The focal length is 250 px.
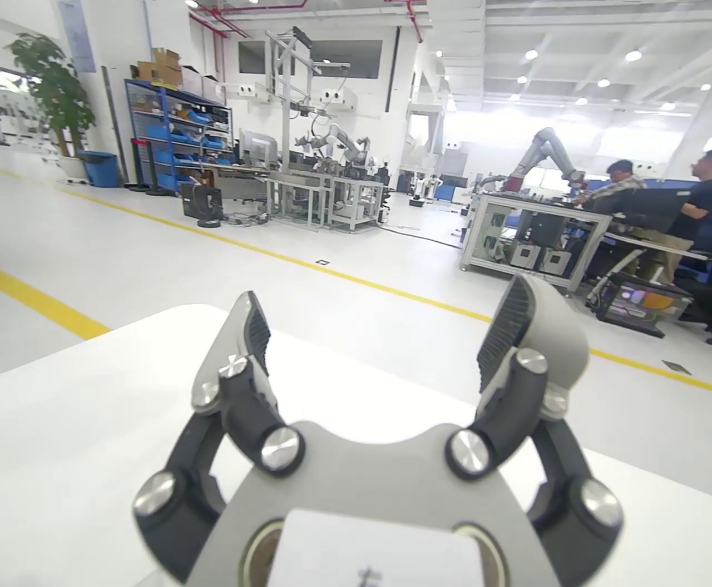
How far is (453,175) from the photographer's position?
21.743 ft

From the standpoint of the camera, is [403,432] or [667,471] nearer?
[403,432]

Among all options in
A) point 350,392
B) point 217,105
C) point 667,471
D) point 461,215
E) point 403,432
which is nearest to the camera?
point 403,432

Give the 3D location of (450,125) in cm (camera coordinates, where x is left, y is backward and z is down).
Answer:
(-192.1, -645.6, -390.4)

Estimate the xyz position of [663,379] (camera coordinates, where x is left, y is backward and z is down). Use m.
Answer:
(-1.828, -1.577, 0.669)

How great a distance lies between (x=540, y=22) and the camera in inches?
172.56

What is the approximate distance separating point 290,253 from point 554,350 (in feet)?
9.256

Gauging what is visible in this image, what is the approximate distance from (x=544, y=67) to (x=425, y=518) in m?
7.751

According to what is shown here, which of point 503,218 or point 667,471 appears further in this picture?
point 503,218

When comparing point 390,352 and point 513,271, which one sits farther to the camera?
point 513,271

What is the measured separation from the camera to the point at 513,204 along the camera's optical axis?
2.756m

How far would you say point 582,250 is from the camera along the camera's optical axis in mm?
2585

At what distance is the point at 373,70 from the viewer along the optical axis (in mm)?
5910

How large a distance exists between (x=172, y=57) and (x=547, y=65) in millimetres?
6825

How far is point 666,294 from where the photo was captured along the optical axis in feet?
6.930

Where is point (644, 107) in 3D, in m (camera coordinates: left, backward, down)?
(-5.525, -5.106, -3.470)

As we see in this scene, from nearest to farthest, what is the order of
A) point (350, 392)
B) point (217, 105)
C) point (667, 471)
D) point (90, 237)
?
point (350, 392)
point (667, 471)
point (90, 237)
point (217, 105)

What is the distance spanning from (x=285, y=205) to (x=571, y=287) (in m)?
4.123

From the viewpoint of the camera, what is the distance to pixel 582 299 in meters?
2.573

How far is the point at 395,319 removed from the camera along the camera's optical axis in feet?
5.997

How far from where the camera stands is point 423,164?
6622 millimetres

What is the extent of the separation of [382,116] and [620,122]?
5.209 meters

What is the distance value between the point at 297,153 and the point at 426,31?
14.551ft
